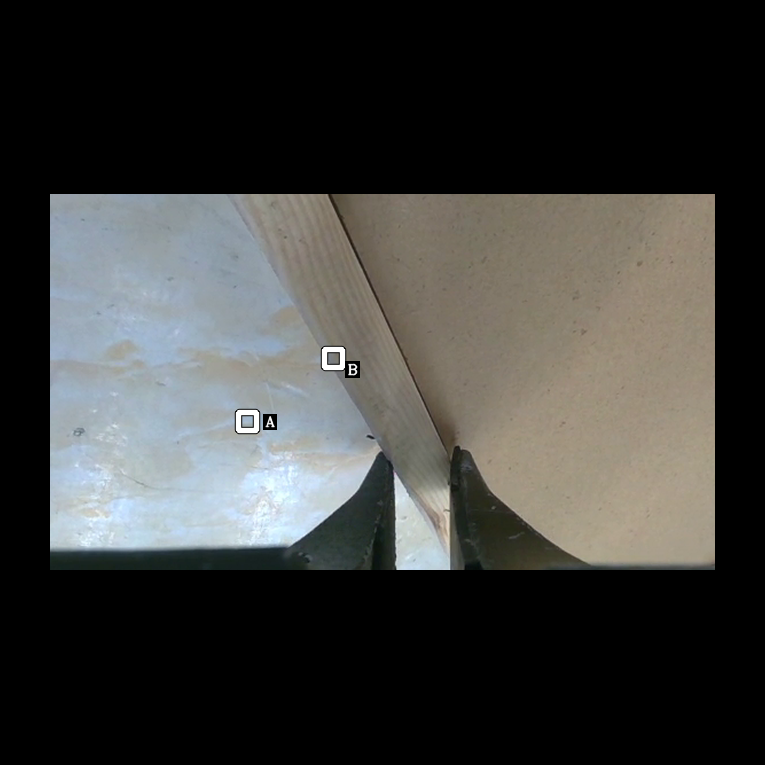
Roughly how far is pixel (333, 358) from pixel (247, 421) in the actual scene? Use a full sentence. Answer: The straight-line distance between pixel (333, 358) and pixel (247, 421) is 3.1 cm.
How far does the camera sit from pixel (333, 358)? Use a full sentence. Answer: Pixel (333, 358) sits 12.7 cm from the camera.
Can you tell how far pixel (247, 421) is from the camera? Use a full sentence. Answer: Judging by eye, pixel (247, 421) is 13.7 cm from the camera.
